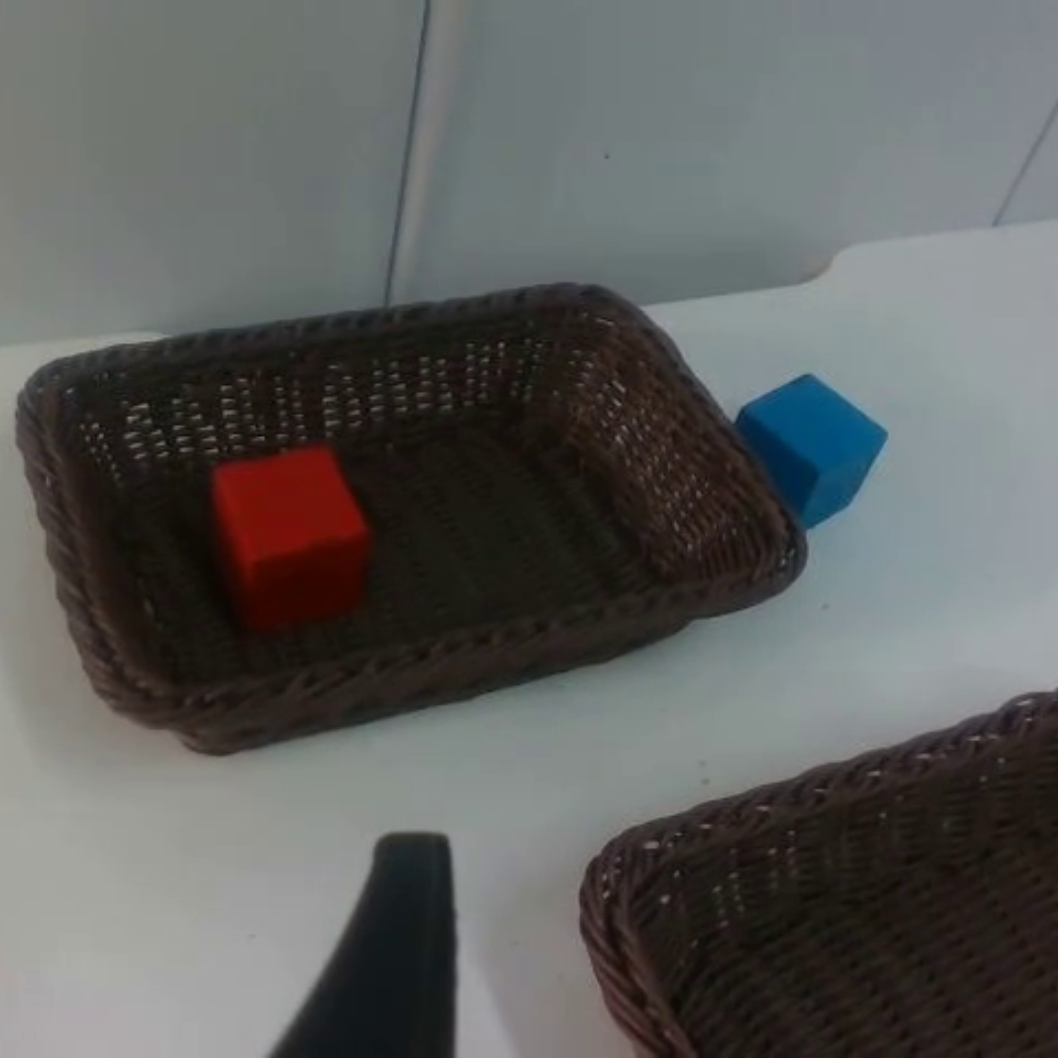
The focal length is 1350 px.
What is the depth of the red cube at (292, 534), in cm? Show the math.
Actual size ≈ 6.7 cm
Endpoints: (278, 457), (309, 620)
Size in pixels = √((309 − 278)² + (620 − 457)²) = 166 px
Distance = focal length × actual size ÷ size in pixels = 1350 × 6.7 ÷ 166 = 54.5 cm
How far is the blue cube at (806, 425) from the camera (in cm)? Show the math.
Actual size ≈ 6.0 cm
Endpoints: (780, 388), (854, 492)
Size in pixels = √((854 − 780)² + (492 − 388)²) = 128 px
Distance = focal length × actual size ÷ size in pixels = 1350 × 6.0 ÷ 128 = 63.3 cm
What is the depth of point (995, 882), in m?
0.520
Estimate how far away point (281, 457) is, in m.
0.543
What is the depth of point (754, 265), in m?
0.802
